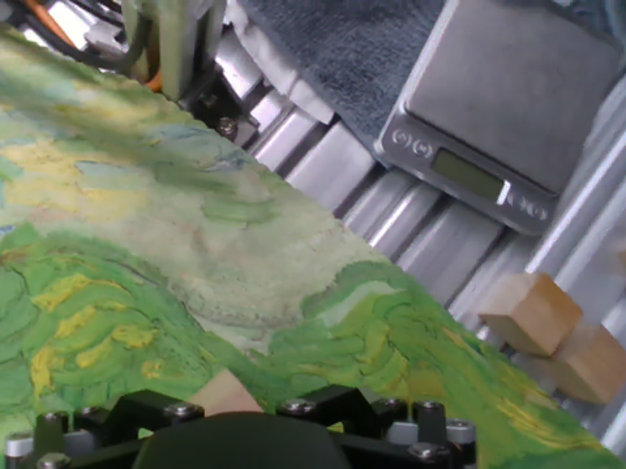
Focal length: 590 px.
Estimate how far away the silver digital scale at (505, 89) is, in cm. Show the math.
True size ~ 10.1 cm
Edge pixels: (419, 58), (584, 140)
Size in the image = sqrt((584 - 419)**2 + (140 - 58)**2) = 184 px
Depth = focal length * true size / size in the image = 590 * 10.1 / 184 = 32.4 cm
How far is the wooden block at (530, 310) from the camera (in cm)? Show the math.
True size ~ 3.9 cm
Edge pixels: (506, 340), (553, 283)
Size in the image = sqrt((553 - 506)**2 + (340 - 283)**2) = 74 px
Depth = focal length * true size / size in the image = 590 * 3.9 / 74 = 31.1 cm
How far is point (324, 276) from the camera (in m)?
0.31
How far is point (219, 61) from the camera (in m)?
0.32
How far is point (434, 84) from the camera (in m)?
0.31
